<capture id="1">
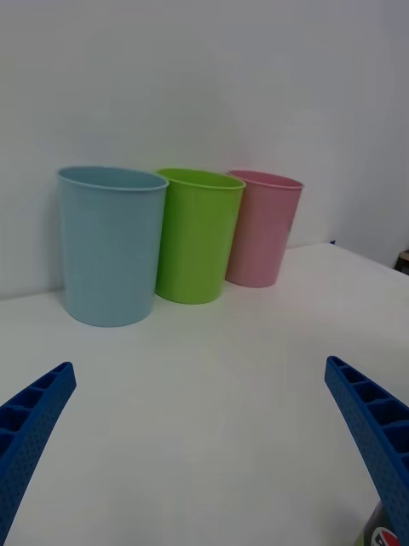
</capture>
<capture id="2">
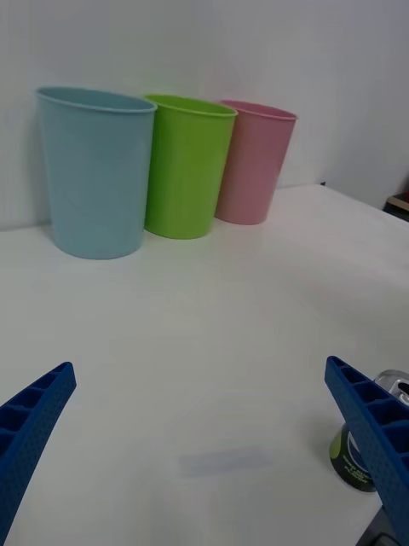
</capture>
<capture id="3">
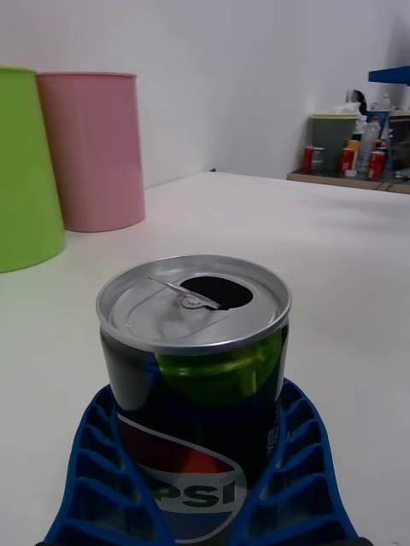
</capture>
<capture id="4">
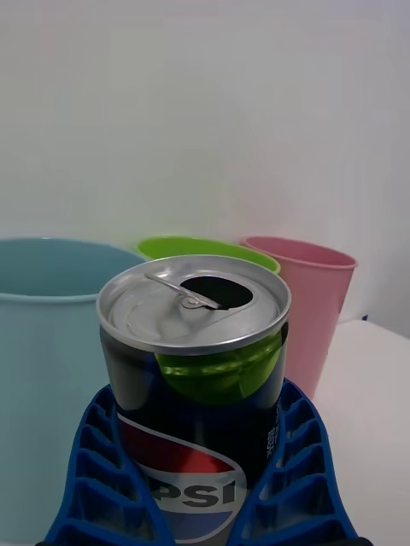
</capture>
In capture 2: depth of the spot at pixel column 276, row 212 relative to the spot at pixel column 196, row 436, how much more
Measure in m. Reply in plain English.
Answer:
Around 0.512 metres deeper.
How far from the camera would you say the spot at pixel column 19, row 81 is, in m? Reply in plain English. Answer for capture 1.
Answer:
Approximately 0.460 metres.
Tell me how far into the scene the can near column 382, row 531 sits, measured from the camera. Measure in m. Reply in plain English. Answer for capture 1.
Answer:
Estimated at 0.248 metres.
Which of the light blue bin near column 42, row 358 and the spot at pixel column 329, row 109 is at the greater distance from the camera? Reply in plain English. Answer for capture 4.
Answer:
The spot at pixel column 329, row 109 is further.
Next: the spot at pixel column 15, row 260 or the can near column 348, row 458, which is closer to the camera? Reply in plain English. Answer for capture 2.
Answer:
It looks like the can near column 348, row 458 is nearer.
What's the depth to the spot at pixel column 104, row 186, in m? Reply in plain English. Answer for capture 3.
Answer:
Roughly 0.509 metres from the viewpoint.
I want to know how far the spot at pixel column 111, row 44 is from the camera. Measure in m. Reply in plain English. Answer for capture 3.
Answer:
It's about 0.614 metres away.
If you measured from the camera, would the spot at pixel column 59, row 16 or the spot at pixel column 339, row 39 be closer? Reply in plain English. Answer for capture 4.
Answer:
the spot at pixel column 59, row 16
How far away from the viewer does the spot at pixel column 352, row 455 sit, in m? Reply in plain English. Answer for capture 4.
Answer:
Roughly 0.416 metres.
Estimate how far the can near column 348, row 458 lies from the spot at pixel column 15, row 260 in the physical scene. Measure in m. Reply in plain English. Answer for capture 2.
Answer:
Somewhere around 0.491 metres.
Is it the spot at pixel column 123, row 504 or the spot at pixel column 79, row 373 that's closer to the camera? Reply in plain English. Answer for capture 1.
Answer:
The spot at pixel column 123, row 504 is nearer the lens.
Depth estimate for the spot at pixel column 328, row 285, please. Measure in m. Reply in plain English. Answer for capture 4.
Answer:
It's 0.431 metres away.
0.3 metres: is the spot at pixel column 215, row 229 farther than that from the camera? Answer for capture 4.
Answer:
Yes
